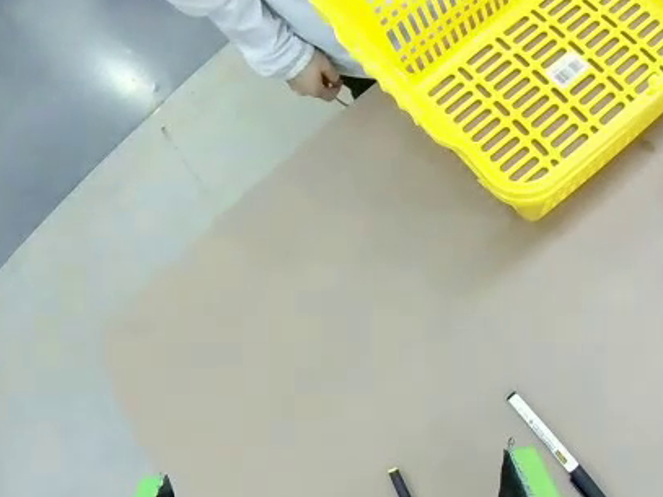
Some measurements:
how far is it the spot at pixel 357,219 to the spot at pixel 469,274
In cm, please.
13 cm
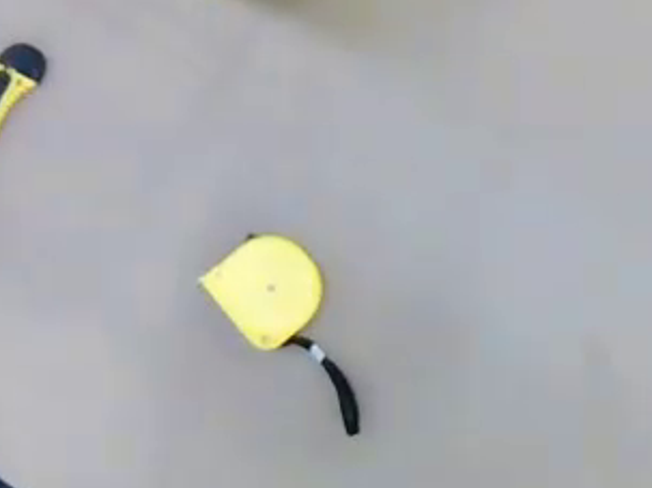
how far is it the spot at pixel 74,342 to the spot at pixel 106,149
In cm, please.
12 cm
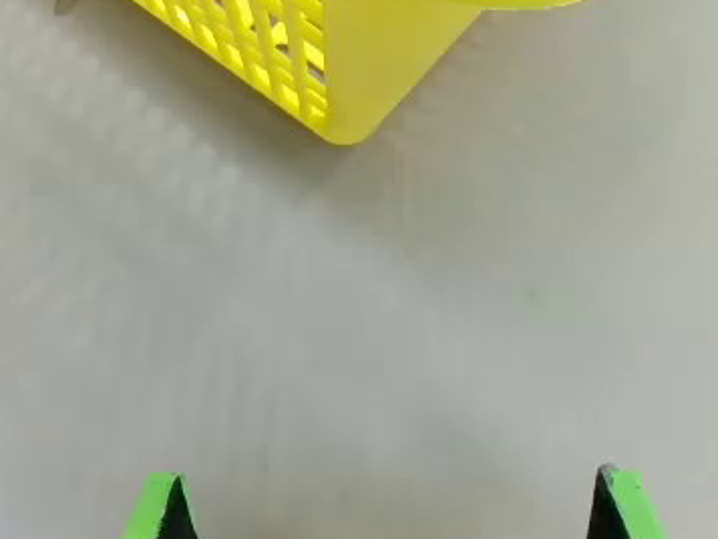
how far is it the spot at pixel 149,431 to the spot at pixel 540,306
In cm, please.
15 cm
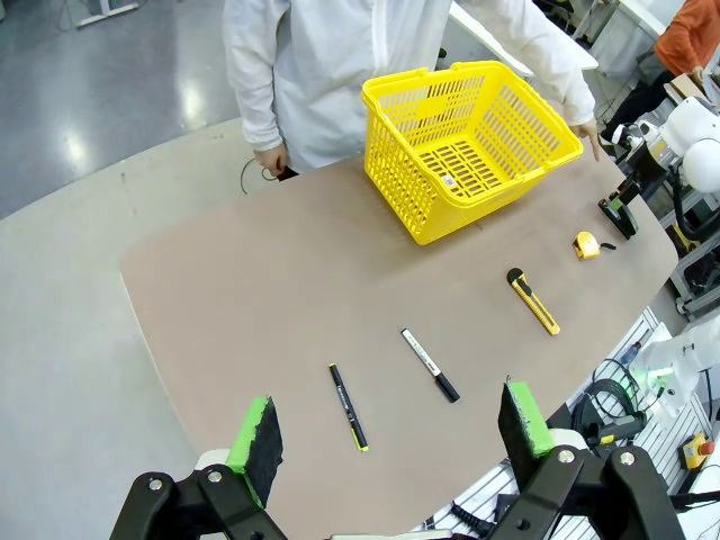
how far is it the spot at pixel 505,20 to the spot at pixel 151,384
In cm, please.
150 cm
